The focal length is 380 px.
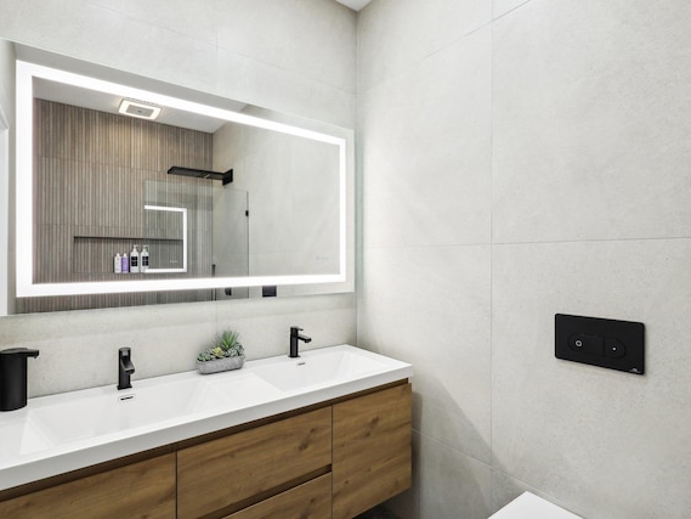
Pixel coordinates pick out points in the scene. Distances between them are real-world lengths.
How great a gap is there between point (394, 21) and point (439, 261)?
4.01ft

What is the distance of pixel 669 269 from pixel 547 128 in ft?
1.89

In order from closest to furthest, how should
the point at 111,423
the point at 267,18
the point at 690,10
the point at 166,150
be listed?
the point at 690,10
the point at 111,423
the point at 166,150
the point at 267,18

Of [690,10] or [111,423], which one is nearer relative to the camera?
[690,10]

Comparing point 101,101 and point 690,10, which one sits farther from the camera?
point 101,101

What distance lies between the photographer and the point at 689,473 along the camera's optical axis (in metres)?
1.05

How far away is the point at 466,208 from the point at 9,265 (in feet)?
5.39

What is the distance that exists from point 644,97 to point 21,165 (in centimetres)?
192

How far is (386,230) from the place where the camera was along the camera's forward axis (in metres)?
1.96

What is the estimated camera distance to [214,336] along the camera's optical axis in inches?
64.2

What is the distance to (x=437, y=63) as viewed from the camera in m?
1.69

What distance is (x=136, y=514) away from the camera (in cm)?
99

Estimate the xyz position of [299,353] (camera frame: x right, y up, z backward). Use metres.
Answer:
(-0.23, -0.46, -1.87)

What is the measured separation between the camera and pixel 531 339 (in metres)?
1.39

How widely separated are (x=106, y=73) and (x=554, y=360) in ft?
6.15

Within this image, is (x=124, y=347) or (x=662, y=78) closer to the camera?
(x=662, y=78)

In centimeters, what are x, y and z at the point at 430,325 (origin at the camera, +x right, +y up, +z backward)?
(38, -30, -174)

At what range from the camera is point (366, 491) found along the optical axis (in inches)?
59.3

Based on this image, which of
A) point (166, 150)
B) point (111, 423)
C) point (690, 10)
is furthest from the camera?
point (166, 150)

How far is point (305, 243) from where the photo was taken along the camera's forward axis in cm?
196

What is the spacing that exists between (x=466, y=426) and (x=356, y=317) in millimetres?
798

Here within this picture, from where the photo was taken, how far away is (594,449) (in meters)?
1.22

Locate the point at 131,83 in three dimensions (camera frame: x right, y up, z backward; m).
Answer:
(-0.80, 0.66, -1.41)
